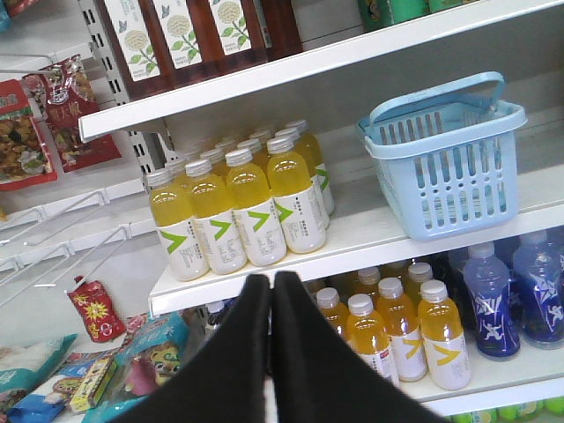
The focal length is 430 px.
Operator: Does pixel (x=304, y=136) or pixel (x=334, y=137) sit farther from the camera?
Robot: pixel (x=334, y=137)
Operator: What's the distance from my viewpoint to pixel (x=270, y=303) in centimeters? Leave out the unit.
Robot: 9.8
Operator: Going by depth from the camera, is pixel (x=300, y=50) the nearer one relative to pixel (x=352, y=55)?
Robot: no
